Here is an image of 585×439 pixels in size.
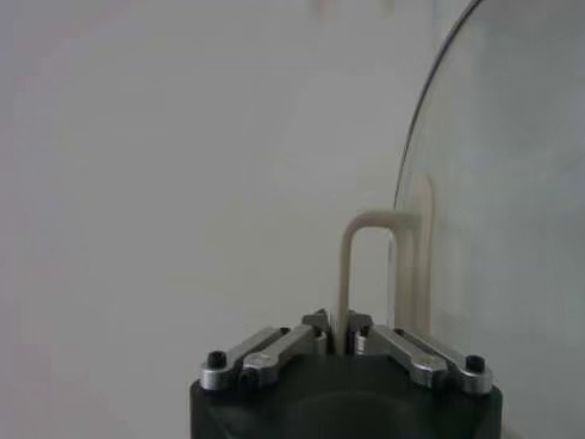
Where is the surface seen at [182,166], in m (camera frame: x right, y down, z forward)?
(-0.165, -0.080, 0.606)

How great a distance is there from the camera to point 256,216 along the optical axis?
0.591 meters

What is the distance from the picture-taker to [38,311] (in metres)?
0.632

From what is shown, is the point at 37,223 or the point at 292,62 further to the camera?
the point at 37,223

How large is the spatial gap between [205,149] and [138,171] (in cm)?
10.9

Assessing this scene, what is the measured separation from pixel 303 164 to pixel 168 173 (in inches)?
8.08

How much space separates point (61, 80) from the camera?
2.081ft

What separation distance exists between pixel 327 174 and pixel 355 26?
22.2cm

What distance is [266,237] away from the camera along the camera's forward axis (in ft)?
1.931

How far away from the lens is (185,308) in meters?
0.603

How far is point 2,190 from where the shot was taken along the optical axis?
2.110 ft

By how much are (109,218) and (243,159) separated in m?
0.228

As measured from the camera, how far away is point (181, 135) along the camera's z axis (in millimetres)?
607

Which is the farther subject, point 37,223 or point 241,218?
point 37,223

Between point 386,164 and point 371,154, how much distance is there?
2.7 cm

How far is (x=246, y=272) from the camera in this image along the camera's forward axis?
592 millimetres

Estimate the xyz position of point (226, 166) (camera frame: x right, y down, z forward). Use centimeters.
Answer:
(-9.7, -7.9, 59.8)

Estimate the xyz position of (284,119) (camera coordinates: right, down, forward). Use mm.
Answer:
(-12, -147, 588)

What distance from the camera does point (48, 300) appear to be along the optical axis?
2.070ft

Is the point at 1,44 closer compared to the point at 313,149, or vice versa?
the point at 313,149

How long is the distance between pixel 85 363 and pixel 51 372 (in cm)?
5.7
